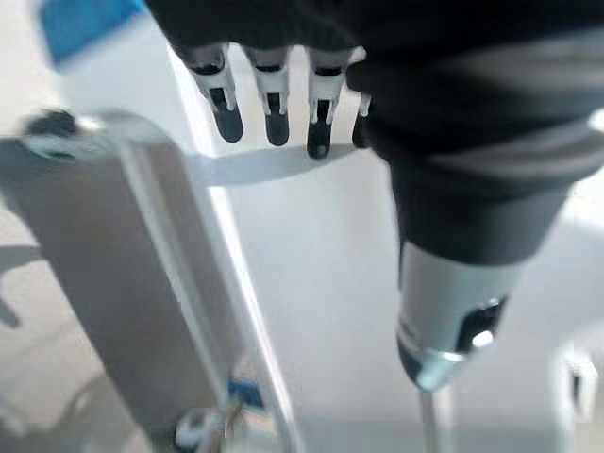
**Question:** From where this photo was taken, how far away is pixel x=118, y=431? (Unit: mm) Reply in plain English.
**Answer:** I'd estimate 569mm.

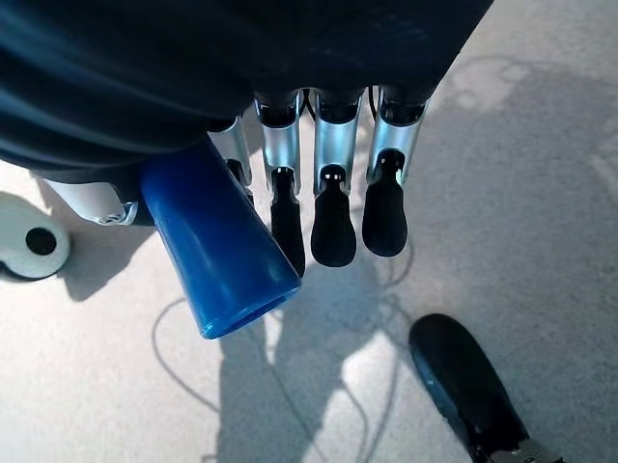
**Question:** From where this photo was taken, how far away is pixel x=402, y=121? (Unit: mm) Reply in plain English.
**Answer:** I'd estimate 116mm.

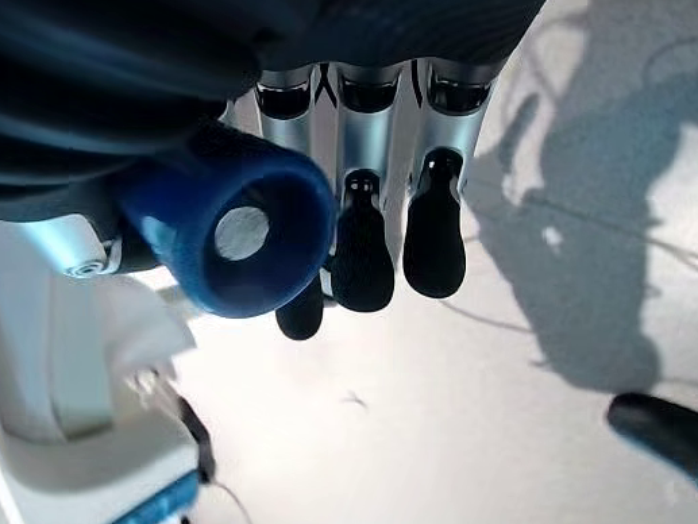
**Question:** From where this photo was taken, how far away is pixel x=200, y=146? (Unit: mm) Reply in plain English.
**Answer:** I'd estimate 70mm.

